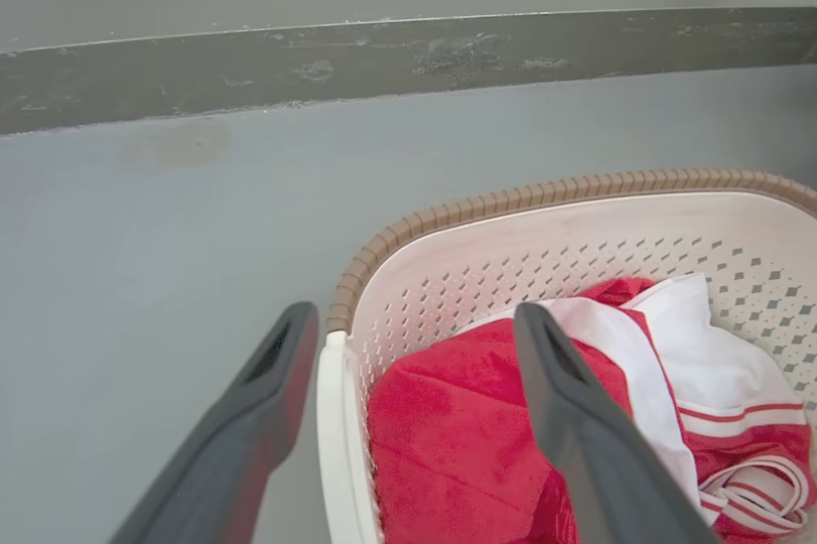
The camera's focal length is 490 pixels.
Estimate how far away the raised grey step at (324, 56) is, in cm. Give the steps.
Physical span ≈ 6.8 cm
Edges: (322, 25), (329, 100)
Span in pixels = sqrt((329 - 322)^2 + (100 - 25)^2) = 75 px
Depth = focal length * physical span / span in pixels = 490 * 6.8 / 75 = 44.4 cm
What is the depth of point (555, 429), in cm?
8.0
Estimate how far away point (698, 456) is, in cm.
28.5
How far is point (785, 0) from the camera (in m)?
0.487
